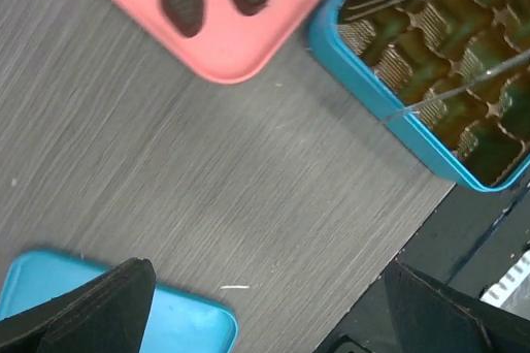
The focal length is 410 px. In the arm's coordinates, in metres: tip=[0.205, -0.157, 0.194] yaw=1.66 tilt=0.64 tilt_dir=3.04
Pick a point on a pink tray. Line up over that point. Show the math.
Pink tray: pixel (233, 44)
Spot straight below the gripper: (239, 184)
Error right in the image ≈ -0.002 m
Error up in the image ≈ 0.104 m
Image right, in the arm's axes = (cos(yaw), sin(yaw)) = (cos(1.66), sin(1.66)) = (-0.089, 0.996)
Image up, in the arm's axes = (-sin(yaw), cos(yaw)) = (-0.996, -0.089)
Move = error right × image right + error up × image up = -0.002 × (-0.089, 0.996) + 0.104 × (-0.996, -0.089) = (-0.103, -0.011) m
Target = tip + move = (0.205, -0.157) + (-0.103, -0.011) = (0.102, -0.168) m
Length of the move = √((-0.103)² + (-0.011)²) = 0.104 m
Lined up before moving (within 0.02 m)? 0.104 ≥ 0.02, so no
